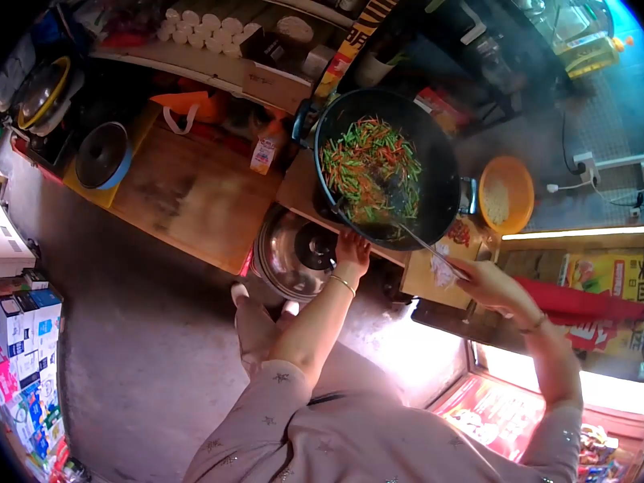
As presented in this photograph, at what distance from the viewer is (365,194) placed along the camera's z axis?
58.1 centimetres

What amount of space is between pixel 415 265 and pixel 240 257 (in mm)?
578

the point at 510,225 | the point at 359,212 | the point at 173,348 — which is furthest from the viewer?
the point at 173,348

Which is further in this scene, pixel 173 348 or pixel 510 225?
pixel 173 348

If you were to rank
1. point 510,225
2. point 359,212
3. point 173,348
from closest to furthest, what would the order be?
point 359,212 → point 510,225 → point 173,348

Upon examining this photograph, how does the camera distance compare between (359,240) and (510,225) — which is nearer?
(359,240)

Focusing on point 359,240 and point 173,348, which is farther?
point 173,348

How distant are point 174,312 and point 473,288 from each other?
137.0cm

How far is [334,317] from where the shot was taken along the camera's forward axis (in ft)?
1.288

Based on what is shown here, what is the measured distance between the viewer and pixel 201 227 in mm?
738

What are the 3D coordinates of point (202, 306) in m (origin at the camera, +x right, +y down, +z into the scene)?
(-0.647, 0.343, 1.194)

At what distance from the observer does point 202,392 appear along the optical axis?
115.9 centimetres

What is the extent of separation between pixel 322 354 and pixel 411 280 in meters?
0.540

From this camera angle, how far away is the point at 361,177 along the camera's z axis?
58.1 cm

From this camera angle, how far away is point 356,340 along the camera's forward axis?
144.9cm

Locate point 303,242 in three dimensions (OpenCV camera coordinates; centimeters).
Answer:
(-5.7, 0.4, 77.5)

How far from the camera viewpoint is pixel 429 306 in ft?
4.583

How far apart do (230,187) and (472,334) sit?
1193 millimetres

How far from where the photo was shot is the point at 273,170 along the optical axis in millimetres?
807

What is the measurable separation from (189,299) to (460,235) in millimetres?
1300

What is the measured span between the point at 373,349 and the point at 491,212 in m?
1.121

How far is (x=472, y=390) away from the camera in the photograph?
1476mm

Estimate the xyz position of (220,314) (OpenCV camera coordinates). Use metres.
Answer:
(-0.546, 0.386, 1.213)
